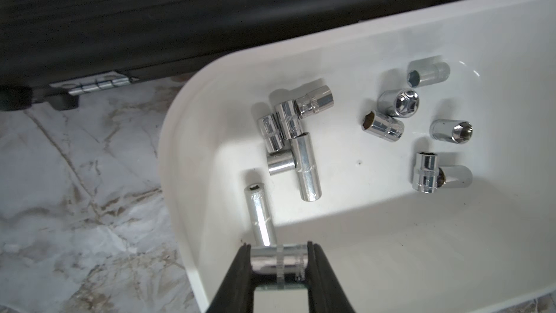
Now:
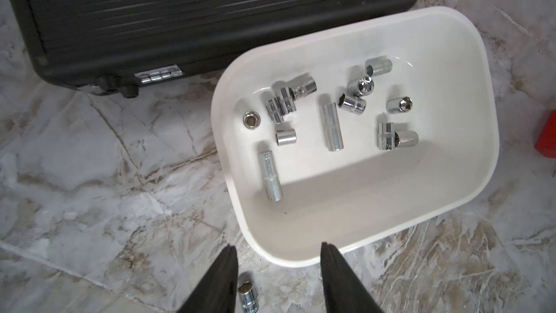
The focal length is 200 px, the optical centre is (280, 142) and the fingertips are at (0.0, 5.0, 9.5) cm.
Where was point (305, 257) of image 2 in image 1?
out of view
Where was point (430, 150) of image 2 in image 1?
[487, 192]
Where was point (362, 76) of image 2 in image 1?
[402, 88]
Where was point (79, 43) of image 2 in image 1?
out of view
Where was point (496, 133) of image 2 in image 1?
out of view
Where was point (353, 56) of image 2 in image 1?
[392, 57]
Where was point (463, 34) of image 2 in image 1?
out of view
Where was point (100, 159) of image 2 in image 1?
[43, 183]
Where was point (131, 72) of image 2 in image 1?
[47, 82]
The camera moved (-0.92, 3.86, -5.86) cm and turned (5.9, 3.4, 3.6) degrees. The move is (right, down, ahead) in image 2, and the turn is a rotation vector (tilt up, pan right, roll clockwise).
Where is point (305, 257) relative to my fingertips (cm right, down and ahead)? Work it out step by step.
Same point in image 1: out of view, so can't triangulate
Estimated depth ≈ 15.9 cm
Right of the camera ≈ 2.0 cm
Down from the camera ≈ 8.6 cm
From the fingertips = (right, down, depth) − fingertips = (2.0, 8.6, 15.9) − (0.0, 5.0, 9.5) = (2.0, 3.6, 6.4) cm
Is that point where the fingertips would close? no
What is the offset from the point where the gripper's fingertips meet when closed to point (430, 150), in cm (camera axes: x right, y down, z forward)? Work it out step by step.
Same point in image 1: (487, 192)
Lens distortion: small
Without the rotation = (487, 192) rotated by (-5.9, -3.4, -3.6) degrees = (472, 198)
Disparity in y = 198 − 150 = 48 px
Pixels from centre = 198 − 142 = 56 px
Depth = (focal length × move down − pixels from centre × move ahead) ÷ disparity = (200 × 3.86 − 56 × (-5.86)) ÷ 48 = (772 − (-328.16)) ÷ 48 = 1100.16 ÷ 48 = 22.9 cm
Right of the camera = (x − centre x) × depth ÷ focal length = (430 − 280) × 22.9 ÷ 200 = 17.2 cm
Down from the camera = (y − centre y) × depth ÷ focal length = (150 − 142) × 22.9 ÷ 200 = 0.9 cm
From the fingertips = (right, down, depth) − fingertips = (17.2, 0.9, 22.9) − (0.0, 5.0, 9.5) = (17.2, -4.1, 13.4) cm
Is that point where the fingertips would close? no
